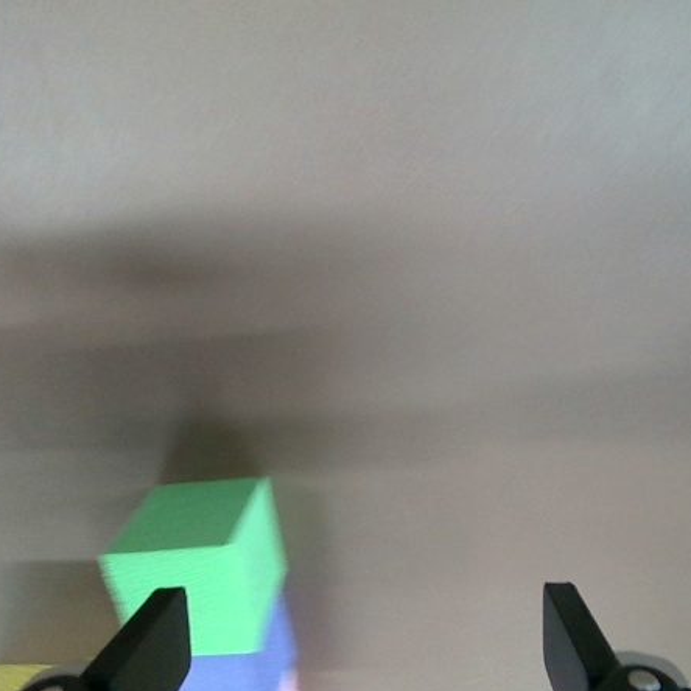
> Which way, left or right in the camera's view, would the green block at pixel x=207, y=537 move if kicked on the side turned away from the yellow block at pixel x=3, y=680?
Left.
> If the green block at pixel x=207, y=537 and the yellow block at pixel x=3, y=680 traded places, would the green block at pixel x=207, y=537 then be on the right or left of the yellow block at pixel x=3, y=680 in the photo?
Left.
